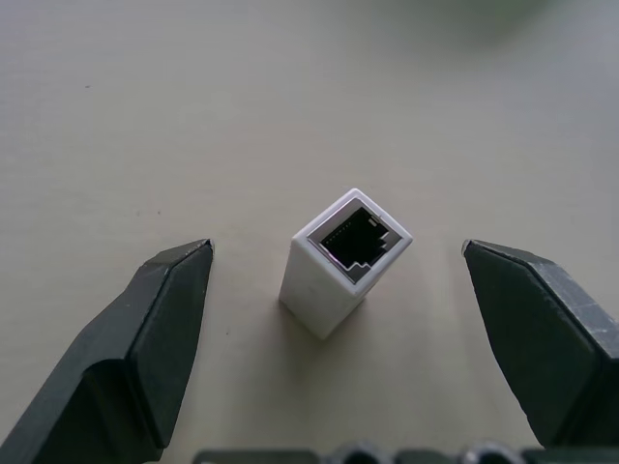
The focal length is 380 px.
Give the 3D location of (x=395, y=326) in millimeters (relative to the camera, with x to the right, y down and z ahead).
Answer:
(24, 26, 105)

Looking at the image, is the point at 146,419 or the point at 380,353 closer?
the point at 146,419

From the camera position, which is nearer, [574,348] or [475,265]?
[574,348]

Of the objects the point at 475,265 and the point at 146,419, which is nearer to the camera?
the point at 146,419

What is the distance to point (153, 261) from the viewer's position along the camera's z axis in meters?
0.080

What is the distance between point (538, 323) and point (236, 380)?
0.068m

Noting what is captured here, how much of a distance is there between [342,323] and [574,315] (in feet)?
0.181

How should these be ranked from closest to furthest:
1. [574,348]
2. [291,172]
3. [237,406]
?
1. [574,348]
2. [237,406]
3. [291,172]

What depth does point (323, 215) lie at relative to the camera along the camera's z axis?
84mm

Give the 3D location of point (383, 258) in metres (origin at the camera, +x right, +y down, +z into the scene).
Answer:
(0.015, 0.005, 0.079)

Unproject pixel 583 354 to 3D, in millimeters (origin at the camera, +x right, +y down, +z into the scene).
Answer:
(44, 20, 61)

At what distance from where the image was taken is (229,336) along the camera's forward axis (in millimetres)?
98

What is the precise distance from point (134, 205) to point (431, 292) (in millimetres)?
89

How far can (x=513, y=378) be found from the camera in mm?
78

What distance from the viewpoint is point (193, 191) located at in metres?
0.115

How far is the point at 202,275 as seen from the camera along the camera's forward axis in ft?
0.293

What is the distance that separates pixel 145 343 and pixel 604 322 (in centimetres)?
7.6

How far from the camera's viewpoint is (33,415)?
0.175 ft

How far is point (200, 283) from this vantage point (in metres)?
0.088

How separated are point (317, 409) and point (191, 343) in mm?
36

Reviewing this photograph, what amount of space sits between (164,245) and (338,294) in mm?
53

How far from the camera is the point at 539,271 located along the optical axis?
0.245ft

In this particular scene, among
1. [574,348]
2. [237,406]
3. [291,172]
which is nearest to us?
[574,348]
